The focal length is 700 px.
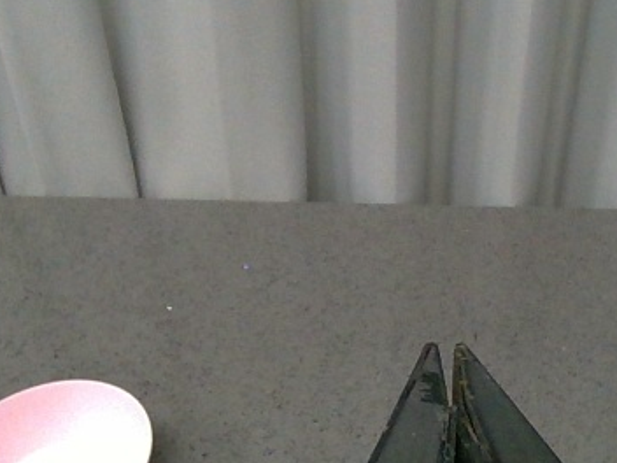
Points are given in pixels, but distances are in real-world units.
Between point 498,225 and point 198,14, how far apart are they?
13.25 inches

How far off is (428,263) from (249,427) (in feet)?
0.734

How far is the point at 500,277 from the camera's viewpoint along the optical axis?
0.587 metres

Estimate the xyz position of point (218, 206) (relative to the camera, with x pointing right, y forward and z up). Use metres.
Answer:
(-0.089, 0.710, 0.026)

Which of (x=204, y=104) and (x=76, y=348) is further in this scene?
(x=204, y=104)

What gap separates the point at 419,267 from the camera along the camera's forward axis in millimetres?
608

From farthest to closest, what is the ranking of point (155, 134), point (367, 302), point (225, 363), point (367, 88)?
point (155, 134) → point (367, 88) → point (367, 302) → point (225, 363)

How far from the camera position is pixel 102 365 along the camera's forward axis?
53.1 centimetres

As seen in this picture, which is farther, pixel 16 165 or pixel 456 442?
pixel 16 165

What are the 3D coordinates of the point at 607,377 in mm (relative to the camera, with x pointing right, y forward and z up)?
(213, 483, -104)

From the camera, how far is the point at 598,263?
59.7 centimetres

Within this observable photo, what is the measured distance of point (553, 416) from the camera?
0.458 m

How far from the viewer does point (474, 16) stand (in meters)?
0.625

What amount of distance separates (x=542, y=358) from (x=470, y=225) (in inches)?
7.35

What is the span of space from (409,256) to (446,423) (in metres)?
0.544

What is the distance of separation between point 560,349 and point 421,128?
0.270 m

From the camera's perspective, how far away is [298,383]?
0.499m

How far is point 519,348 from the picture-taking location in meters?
0.514

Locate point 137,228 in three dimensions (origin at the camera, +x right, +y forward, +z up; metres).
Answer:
(-0.161, 0.683, 0.003)

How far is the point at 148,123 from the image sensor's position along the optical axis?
0.704 meters

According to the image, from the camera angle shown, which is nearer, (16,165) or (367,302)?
(367,302)

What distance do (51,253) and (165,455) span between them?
272 mm

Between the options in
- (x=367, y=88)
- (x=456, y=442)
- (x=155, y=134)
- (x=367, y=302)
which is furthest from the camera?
(x=155, y=134)
